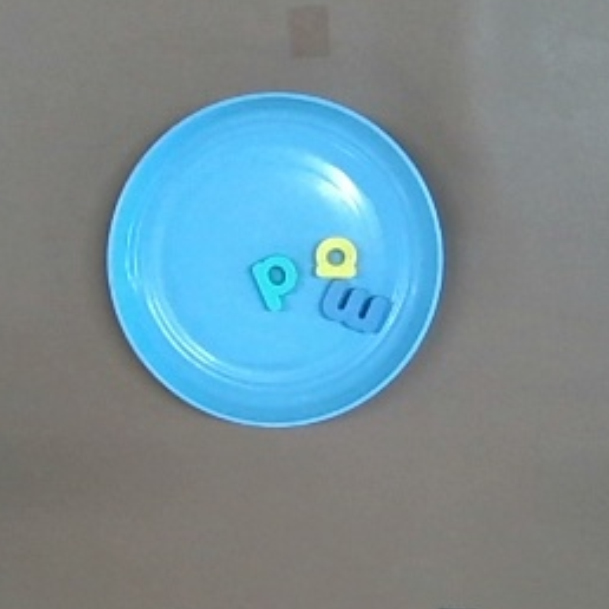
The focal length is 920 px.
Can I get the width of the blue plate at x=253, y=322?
Roughly 19.7 centimetres.
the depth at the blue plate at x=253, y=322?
I'd say 56.4 centimetres.
